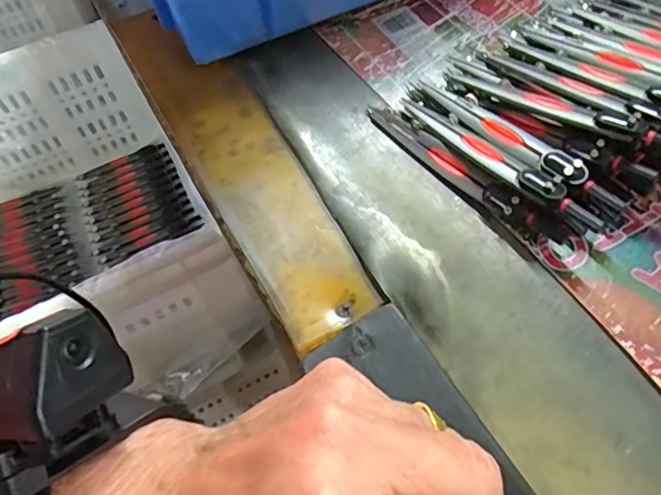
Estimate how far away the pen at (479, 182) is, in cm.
27.6
